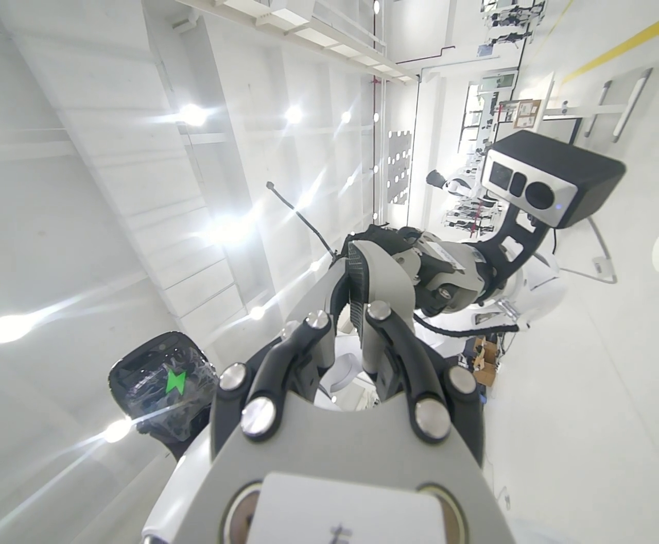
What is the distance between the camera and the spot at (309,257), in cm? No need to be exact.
roughly 671 cm

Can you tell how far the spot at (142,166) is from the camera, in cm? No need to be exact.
roughly 368 cm

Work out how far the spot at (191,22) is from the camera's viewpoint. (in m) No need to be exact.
roughly 3.84 m

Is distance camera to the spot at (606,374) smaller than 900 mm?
no

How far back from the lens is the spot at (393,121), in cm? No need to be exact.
roughly 847 cm

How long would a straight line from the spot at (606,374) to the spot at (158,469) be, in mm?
roughly 6708 mm

